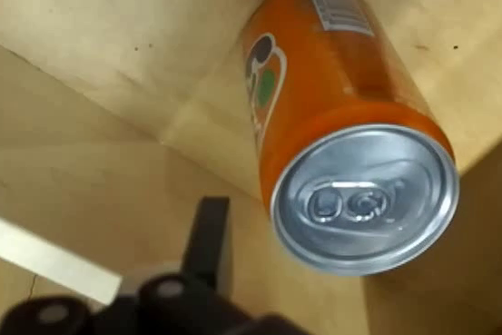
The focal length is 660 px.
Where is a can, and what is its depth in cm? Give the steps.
Location: (358, 169)
Edges: (258, 159), (422, 97)
Span in pixels = sqrt((422 - 258)**2 + (159 - 97)**2) = 175 px
Real span ~ 5.0 cm
Depth = focal length * real span / span in pixels = 660 * 5.0 / 175 = 18.9 cm
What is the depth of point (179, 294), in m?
0.111
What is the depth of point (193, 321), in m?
0.103
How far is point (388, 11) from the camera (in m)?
0.268
